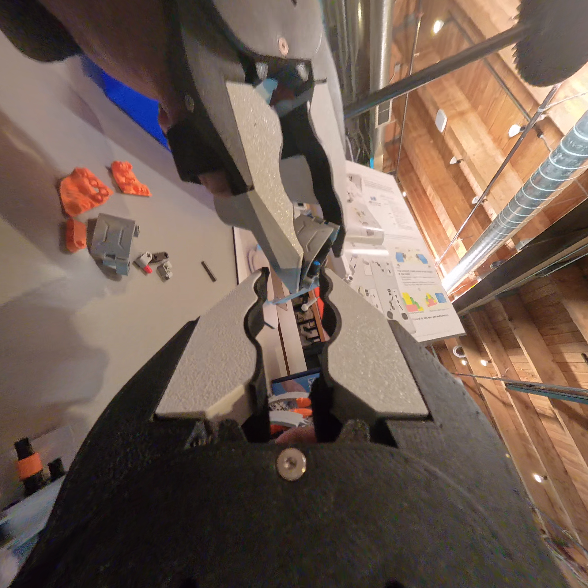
> distance from the spot at pixel [454, 6] to the spot at pixel [59, 440]? (in m)
roughly 5.545 metres
> How far is the spot at pixel [454, 6] from where the picture was taken? (in m)
roughly 3.311 metres
> Compute the norm of the vector from the spot at pixel [18, 582] to the spot at pixel [229, 341]. (in m)
roughly 0.058 metres
> The spot at pixel [59, 440] is how far from the camera? (in m)
roughly 0.131 metres
